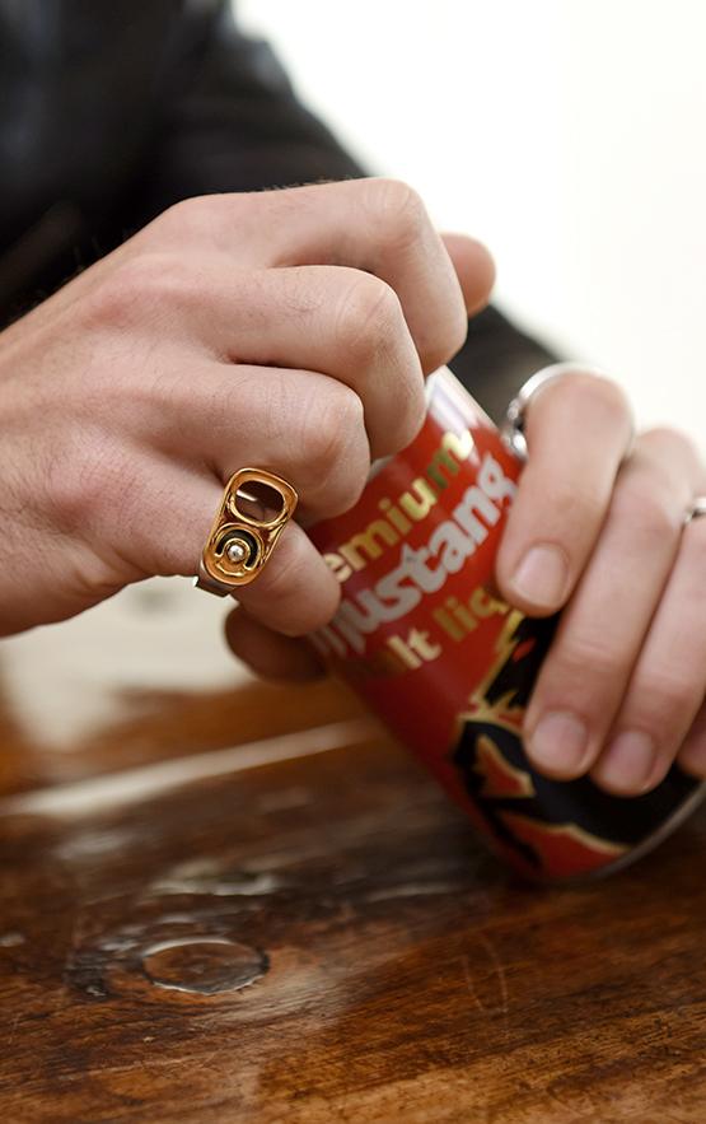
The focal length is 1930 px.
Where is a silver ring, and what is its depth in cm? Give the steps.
Position in the image: (526, 397)
Opposite edges: (500, 435), (585, 364)
Size in pixels = √((585 - 500)² + (435 - 364)²) = 111 px
Real size ≈ 2.1 cm
Distance = focal length × real size / size in pixels = 1930 × 2.1 / 111 = 36.5 cm
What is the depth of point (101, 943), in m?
0.313
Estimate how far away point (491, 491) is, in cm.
32.7
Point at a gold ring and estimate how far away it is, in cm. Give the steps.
Position in the image: (244, 530)
Opposite edges: (211, 592), (274, 474)
Size in pixels = √((274 - 211)² + (592 - 474)²) = 134 px
Real size ≈ 2.1 cm
Distance = focal length × real size / size in pixels = 1930 × 2.1 / 134 = 30.2 cm
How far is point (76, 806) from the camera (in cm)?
37.4
